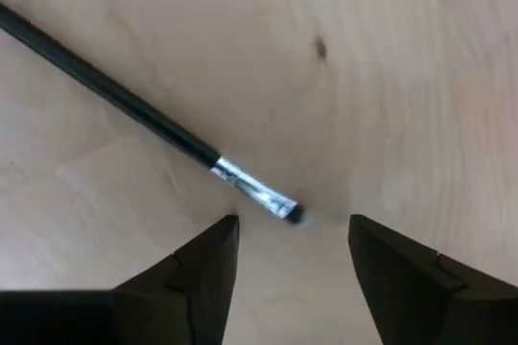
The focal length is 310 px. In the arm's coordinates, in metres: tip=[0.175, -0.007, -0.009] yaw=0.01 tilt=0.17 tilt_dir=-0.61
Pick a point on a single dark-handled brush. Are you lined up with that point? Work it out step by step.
Single dark-handled brush: pixel (146, 109)
Where the gripper would land: (291, 222)
Gap right in the picture ≈ -0.044 m
Gap up in the picture ≈ 0.042 m
Picture right, in the arm's axes = (cos(yaw), sin(yaw)) = (cos(0.01), sin(0.01)) = (1.000, 0.010)
Picture up, in the arm's axes = (-sin(yaw), cos(yaw)) = (-0.010, 1.000)
Move = gap right · picture right + gap up · picture up = -0.044 · (1.000, 0.010) + 0.042 · (-0.010, 1.000) = (-0.044, 0.042) m
Goal = tip + move = (0.175, -0.007) + (-0.044, 0.042) = (0.131, 0.035) m
Length of the move = √((-0.044)² + 0.042²) = 0.061 m
Lined up (within 0.02 m)? 0.061 ≥ 0.02, so no
